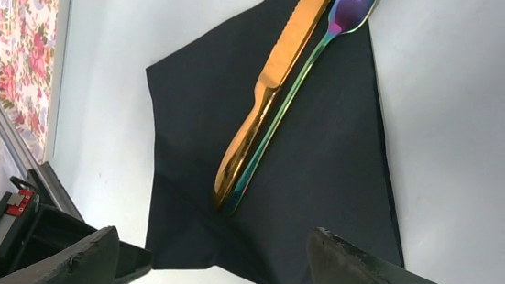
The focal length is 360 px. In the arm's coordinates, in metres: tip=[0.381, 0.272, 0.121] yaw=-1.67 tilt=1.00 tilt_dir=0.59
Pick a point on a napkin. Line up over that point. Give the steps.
Napkin: at (322, 172)
Going straight down, the gripper lands at: (333, 196)
Offset right in the image ~ -0.008 m
Offset up in the image ~ 0.014 m
Image right, in the arm's axes = (cos(yaw), sin(yaw)) = (cos(-1.67), sin(-1.67)) = (-0.099, -0.995)
Image up, in the arm's axes = (-sin(yaw), cos(yaw)) = (0.995, -0.099)
Move = offset right * image right + offset up * image up = -0.008 * (-0.099, -0.995) + 0.014 * (0.995, -0.099) = (0.015, 0.007) m
Target = tip + move = (0.381, 0.272) + (0.015, 0.007) = (0.396, 0.279) m
Distance to move = sqrt(0.015**2 + 0.007**2) = 0.017 m
Lined up before moving (within 0.02 m)? 0.017 < 0.02, so yes
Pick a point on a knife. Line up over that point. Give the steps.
Knife: at (285, 71)
Going straight down, the gripper lands at: (333, 196)
Offset right in the image ~ -0.034 m
Offset up in the image ~ 0.077 m
Image right, in the arm's axes = (cos(yaw), sin(yaw)) = (cos(-1.67), sin(-1.67)) = (-0.099, -0.995)
Image up, in the arm's axes = (-sin(yaw), cos(yaw)) = (0.995, -0.099)
Move = offset right * image right + offset up * image up = -0.034 * (-0.099, -0.995) + 0.077 * (0.995, -0.099) = (0.080, 0.026) m
Target = tip + move = (0.381, 0.272) + (0.080, 0.026) = (0.461, 0.298) m
Distance to move = sqrt(0.080**2 + 0.026**2) = 0.084 m
Lined up before moving (within 0.02 m)? 0.084 >= 0.02, so no
